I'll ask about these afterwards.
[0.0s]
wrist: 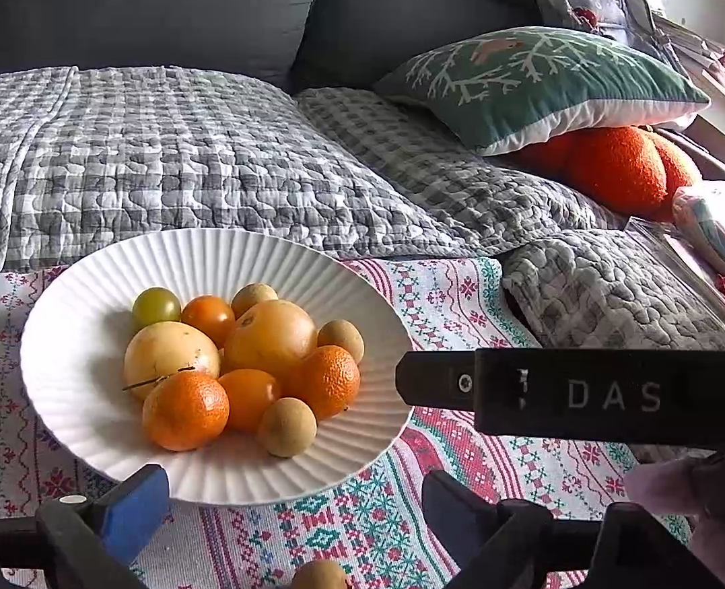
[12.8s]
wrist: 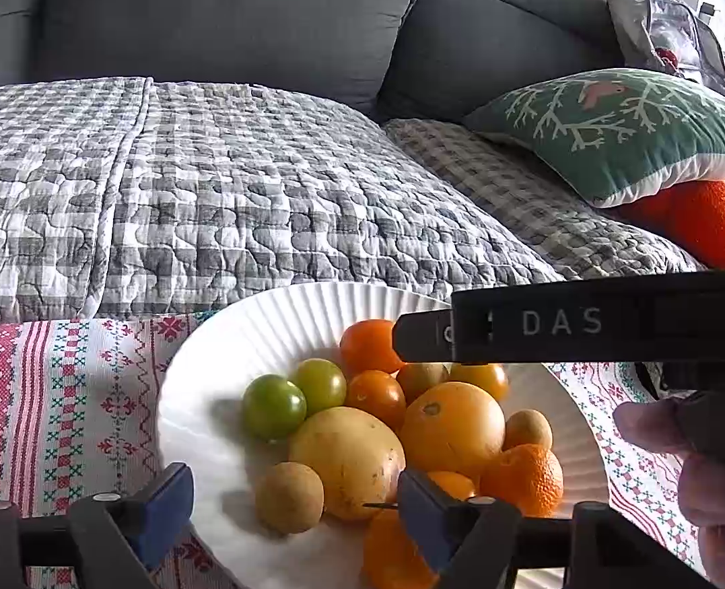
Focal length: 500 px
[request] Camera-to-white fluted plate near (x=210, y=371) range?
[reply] 21.5 centimeters
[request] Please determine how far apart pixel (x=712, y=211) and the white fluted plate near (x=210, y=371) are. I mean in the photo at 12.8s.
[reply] 59.7 centimeters
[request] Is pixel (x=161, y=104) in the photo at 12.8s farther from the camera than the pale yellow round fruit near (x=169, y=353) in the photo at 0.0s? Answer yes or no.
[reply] yes
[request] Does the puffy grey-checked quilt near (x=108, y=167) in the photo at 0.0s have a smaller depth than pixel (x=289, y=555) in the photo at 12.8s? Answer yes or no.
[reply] no
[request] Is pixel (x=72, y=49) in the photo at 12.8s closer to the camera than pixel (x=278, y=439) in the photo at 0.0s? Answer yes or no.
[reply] no
